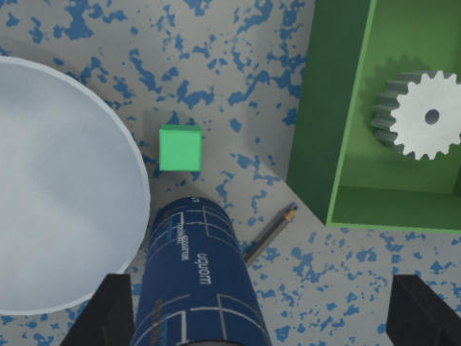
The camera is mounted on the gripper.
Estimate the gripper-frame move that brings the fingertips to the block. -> 1.4in left / 1.0in up / 4.0in forward
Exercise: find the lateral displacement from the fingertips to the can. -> 0.8in left
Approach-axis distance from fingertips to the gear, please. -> 4.6in
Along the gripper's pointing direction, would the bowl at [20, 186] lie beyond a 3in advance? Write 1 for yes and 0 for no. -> 1
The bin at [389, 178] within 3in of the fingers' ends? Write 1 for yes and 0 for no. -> 0
